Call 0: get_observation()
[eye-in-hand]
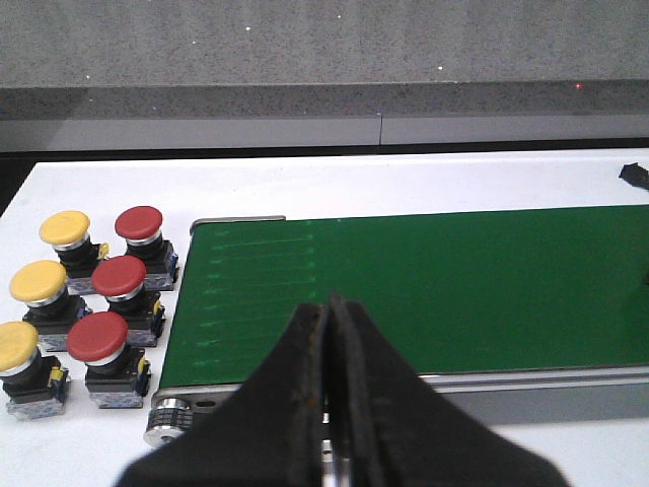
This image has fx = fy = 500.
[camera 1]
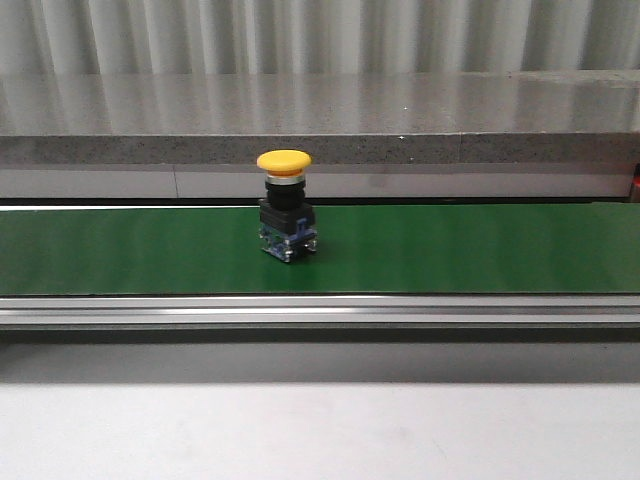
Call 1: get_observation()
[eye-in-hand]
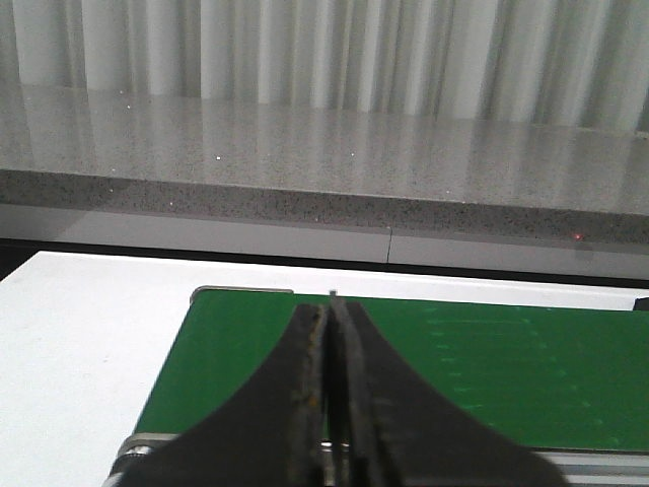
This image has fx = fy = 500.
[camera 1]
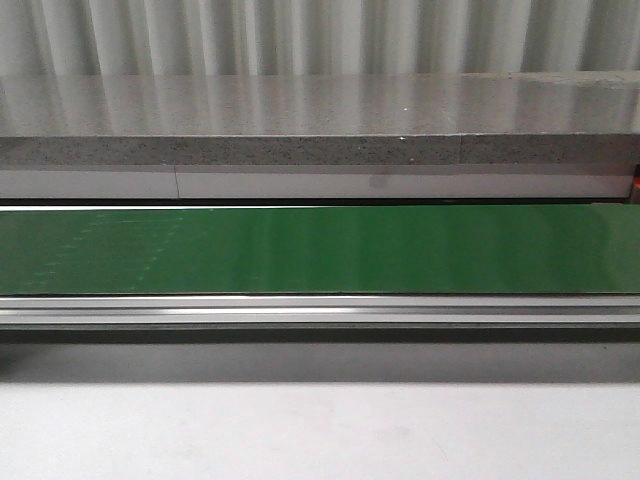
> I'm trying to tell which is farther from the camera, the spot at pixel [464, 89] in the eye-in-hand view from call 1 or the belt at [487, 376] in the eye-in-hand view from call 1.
spot at pixel [464, 89] in the eye-in-hand view from call 1
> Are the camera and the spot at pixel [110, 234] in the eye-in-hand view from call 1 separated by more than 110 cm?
no
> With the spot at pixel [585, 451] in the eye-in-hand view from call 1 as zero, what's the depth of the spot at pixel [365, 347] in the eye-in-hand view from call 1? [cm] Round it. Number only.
-17
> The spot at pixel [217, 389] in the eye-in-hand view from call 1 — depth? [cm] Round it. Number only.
29
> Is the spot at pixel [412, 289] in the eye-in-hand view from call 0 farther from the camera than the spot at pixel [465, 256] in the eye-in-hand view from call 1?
no
